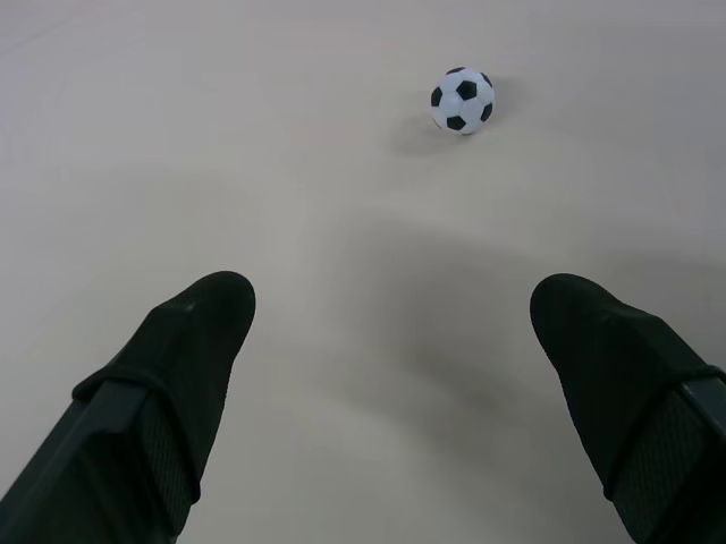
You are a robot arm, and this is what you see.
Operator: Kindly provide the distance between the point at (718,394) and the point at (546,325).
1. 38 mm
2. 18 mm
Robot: 1. 38 mm
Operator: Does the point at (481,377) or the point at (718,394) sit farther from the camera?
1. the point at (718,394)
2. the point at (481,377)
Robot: 2. the point at (481,377)
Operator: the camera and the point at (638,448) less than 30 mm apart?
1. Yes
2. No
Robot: 2. No
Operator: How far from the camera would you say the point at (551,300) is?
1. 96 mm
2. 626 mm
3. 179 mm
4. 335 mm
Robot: 1. 96 mm
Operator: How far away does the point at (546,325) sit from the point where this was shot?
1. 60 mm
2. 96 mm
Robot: 2. 96 mm
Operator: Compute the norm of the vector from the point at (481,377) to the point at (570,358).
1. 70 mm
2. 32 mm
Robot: 2. 32 mm
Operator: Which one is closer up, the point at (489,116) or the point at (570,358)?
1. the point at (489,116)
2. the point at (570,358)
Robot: 2. the point at (570,358)
